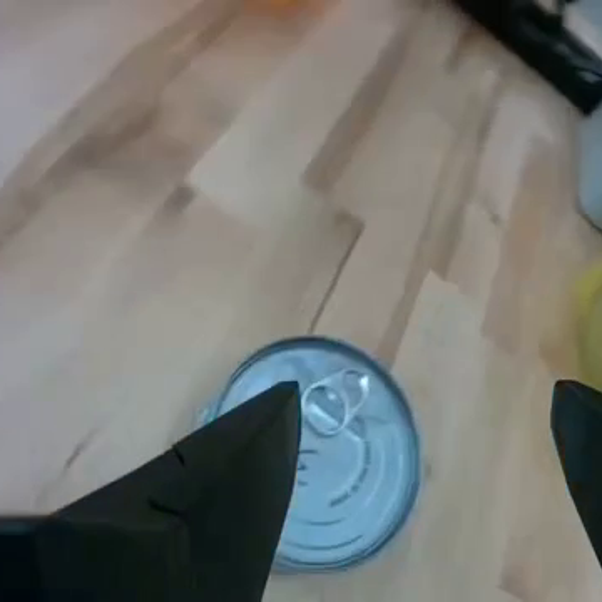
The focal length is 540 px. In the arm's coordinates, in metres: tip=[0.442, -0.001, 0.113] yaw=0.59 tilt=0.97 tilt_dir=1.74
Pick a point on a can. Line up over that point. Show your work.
Can: at (357, 465)
Going straight down, the gripper lands at: (237, 495)
Offset right in the picture ≈ 0.037 m
Offset up in the picture ≈ 0.010 m
Picture right, in the arm's axes = (cos(yaw), sin(yaw)) = (cos(0.59), sin(0.59)) = (0.831, 0.556)
Picture up, in the arm's axes = (-sin(yaw), cos(yaw)) = (-0.556, 0.831)
Move = offset right × picture right + offset up × picture up = 0.037 × (0.831, 0.556) + 0.010 × (-0.556, 0.831) = (0.025, 0.029) m
Target = tip + move = (0.442, -0.001) + (0.025, 0.029) = (0.467, 0.028) m
Length of the move = √(0.025² + 0.029²) = 0.038 m
Lined up before the move (within 0.02 m)? 0.038 ≥ 0.02, so no
